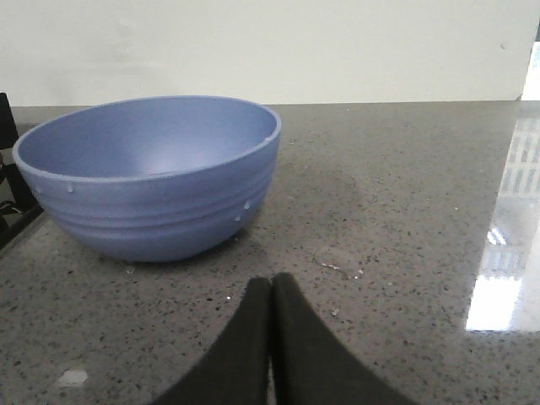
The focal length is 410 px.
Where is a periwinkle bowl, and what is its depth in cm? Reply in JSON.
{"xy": [154, 179], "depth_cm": 17.8}
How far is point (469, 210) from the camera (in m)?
0.296
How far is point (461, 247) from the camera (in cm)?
25.6
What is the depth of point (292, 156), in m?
0.395
